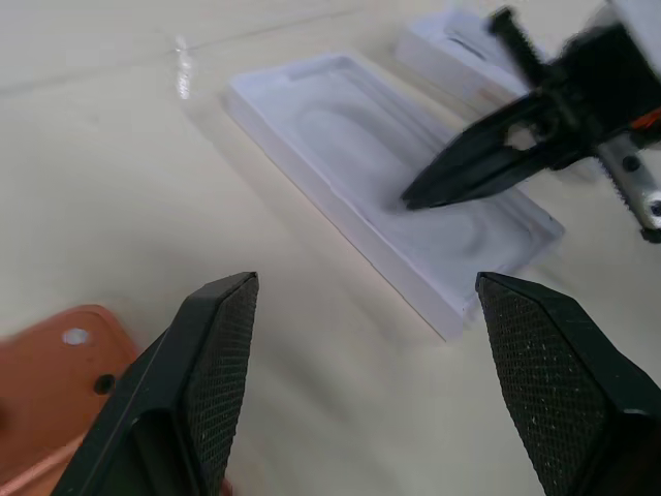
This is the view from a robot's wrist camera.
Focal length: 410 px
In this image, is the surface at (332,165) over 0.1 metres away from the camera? Yep
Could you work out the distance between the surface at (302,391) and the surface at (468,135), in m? 0.140 metres
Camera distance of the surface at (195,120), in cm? 22.8 centimetres
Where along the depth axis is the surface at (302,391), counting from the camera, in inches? 5.9 inches
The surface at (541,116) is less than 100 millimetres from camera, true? Nope
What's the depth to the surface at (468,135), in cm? 19.7 centimetres
